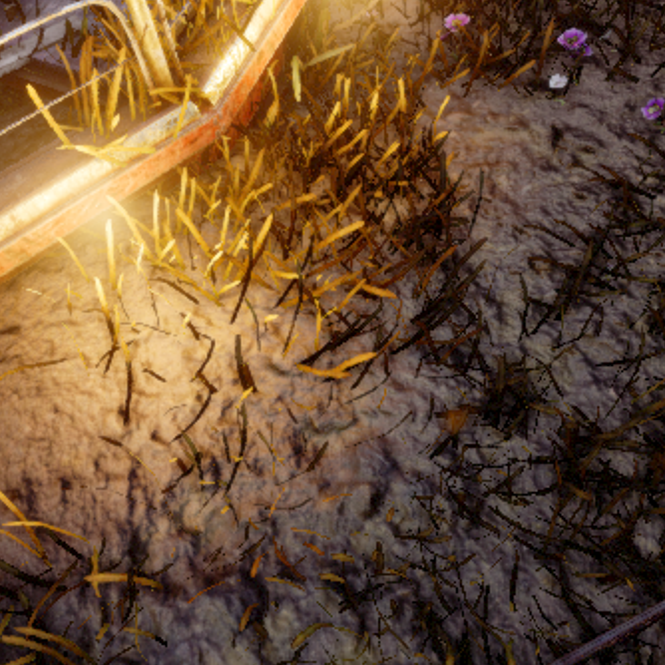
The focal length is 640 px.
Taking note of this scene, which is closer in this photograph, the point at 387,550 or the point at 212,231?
the point at 387,550

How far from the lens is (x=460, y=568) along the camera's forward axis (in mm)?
2808

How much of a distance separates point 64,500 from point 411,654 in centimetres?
174

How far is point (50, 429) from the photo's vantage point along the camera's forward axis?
3.05 m

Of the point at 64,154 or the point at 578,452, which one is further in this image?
the point at 64,154

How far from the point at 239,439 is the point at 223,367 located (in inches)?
16.0

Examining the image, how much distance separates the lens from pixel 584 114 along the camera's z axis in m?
4.90

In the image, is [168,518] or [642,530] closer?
[168,518]

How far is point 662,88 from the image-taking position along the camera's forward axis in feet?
16.1

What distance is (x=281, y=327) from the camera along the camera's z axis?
3363 millimetres

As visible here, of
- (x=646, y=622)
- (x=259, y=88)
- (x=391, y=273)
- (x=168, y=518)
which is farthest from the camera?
(x=259, y=88)

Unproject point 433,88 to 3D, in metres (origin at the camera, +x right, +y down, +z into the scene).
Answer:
(0.78, -1.91, 5.38)

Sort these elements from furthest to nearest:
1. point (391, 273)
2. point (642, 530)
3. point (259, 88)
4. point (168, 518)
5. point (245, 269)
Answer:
point (259, 88)
point (391, 273)
point (245, 269)
point (642, 530)
point (168, 518)

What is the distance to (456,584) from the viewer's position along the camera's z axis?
9.13 ft

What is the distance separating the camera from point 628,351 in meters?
3.41

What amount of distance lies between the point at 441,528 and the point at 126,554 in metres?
1.43

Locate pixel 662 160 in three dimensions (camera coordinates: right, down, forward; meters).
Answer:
(2.18, -1.11, 4.51)

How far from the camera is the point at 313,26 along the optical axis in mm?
5549

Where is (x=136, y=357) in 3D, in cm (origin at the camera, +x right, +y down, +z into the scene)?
(-100, 14, 320)

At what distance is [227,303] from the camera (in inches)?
135

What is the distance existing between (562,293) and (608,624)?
162 centimetres

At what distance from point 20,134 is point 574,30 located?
4.05m

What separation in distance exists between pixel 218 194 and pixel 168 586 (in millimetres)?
2593
